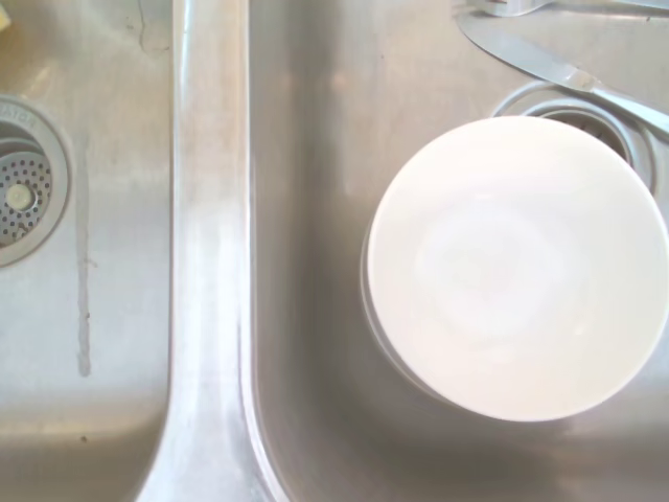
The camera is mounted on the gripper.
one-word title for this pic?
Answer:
Sink
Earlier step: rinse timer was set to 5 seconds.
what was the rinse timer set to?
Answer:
5 seconds
Less than 50 cm between the lens and the spot at column 350, row 412? Reply YES or NO.
Answer:
YES
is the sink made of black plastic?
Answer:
No, the sink is shiny silver metal.
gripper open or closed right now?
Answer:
Can't tell, no gripper fingers are visible in the photo.
What's the z-distance of the knife at column 554, row 71 from the camera in centimeters? Tell me briefly.
Answer:
Roughly 41.5 cm.
